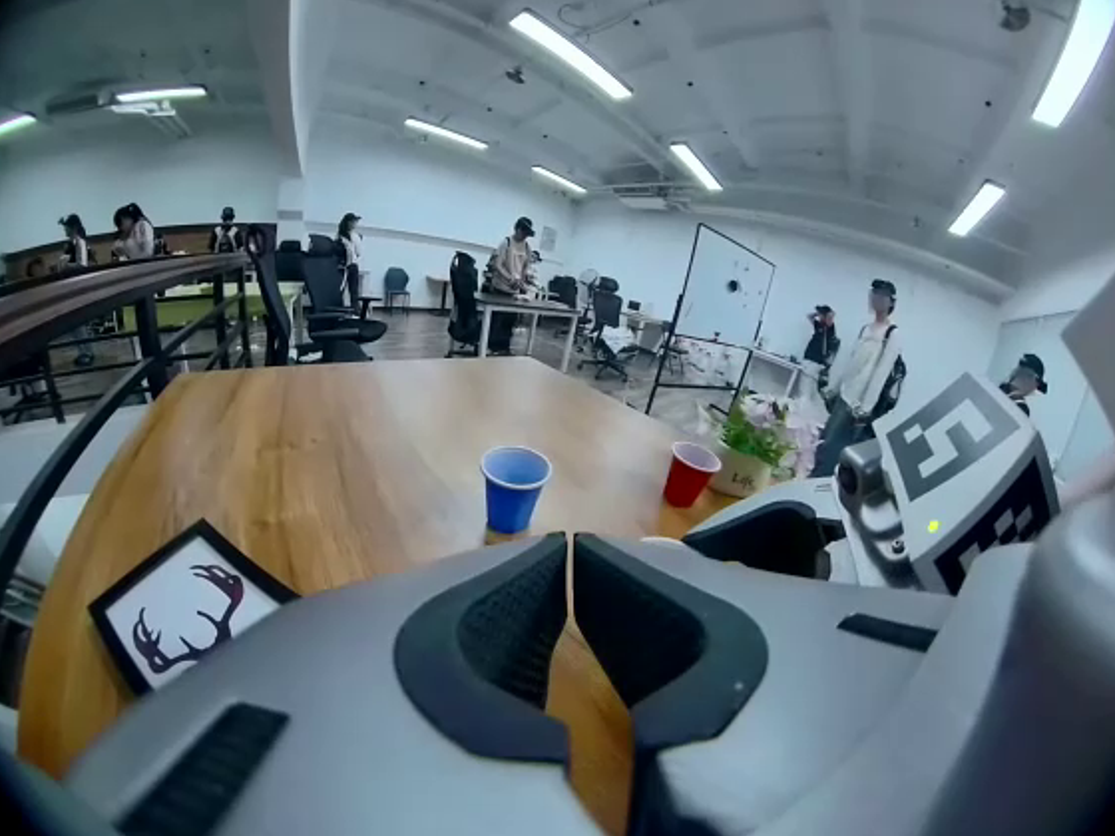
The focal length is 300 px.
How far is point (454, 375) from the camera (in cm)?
73.9
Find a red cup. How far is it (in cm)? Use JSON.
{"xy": [693, 462], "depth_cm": 42.3}
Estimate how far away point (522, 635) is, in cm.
7.3
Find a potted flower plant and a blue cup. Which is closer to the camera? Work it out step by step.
Potted flower plant: pixel (755, 446), depth ≈ 42.7 cm
Blue cup: pixel (516, 474), depth ≈ 33.4 cm
Depths: 33.4 < 42.7
Closer to the camera: blue cup
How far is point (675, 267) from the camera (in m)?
5.128
